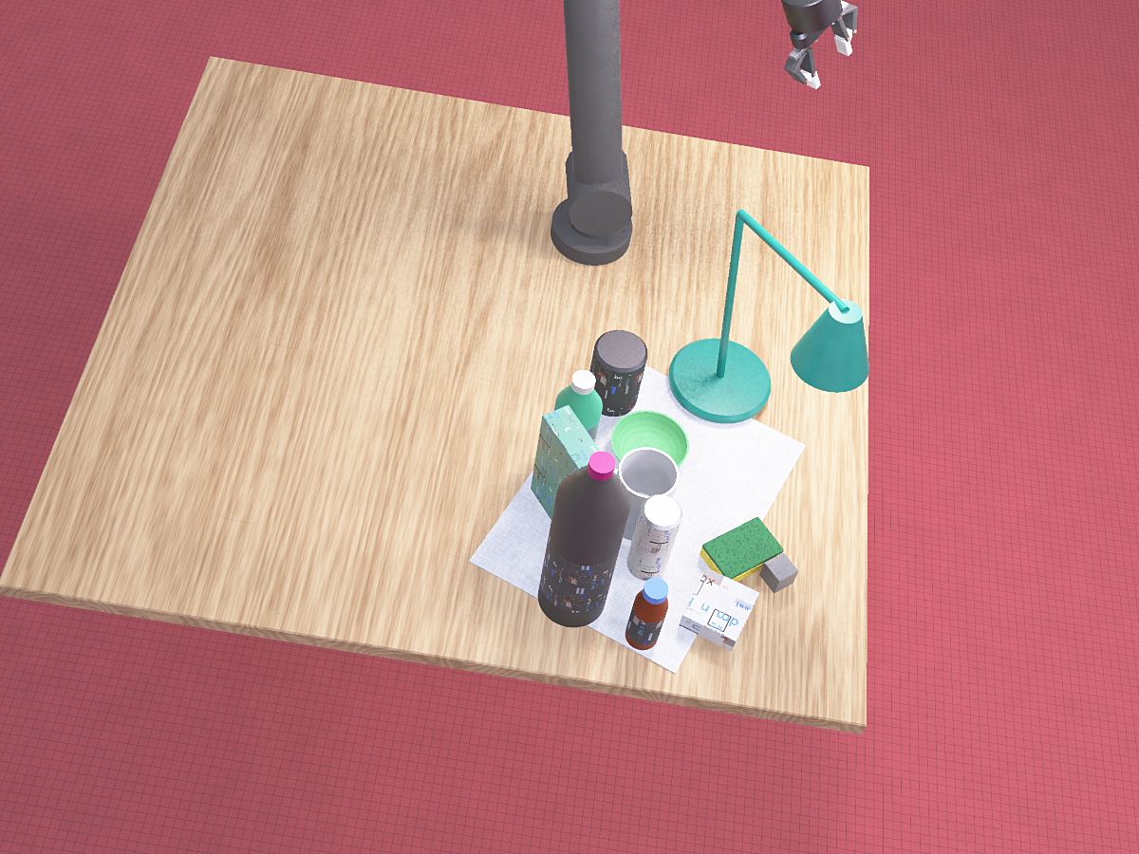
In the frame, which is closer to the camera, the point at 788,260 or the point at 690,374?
the point at 788,260

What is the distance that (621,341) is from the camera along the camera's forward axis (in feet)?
6.721

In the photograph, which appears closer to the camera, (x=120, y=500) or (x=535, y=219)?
(x=120, y=500)

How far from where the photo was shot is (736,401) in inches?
83.71

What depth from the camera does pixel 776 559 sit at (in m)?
1.966

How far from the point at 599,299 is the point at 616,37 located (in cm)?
41.8

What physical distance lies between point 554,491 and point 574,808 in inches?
28.07

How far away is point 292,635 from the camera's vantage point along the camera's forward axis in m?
1.869

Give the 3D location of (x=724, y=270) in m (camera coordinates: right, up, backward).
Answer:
(0.237, 0.239, -2.297)

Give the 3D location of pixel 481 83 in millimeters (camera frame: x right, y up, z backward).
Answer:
(-198, 777, -3390)

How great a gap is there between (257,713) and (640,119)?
1.627 meters

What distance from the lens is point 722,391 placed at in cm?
213.5

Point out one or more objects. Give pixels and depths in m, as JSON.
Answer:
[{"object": "box", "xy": [718, 609], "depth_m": 1.914}, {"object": "bowl", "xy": [650, 435], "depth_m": 2.092}]

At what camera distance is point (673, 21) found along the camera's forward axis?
3589 mm

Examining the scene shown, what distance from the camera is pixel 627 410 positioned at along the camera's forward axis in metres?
2.104

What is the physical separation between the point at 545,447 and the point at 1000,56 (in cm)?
223.7

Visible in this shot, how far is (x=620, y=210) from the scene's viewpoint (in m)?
2.189
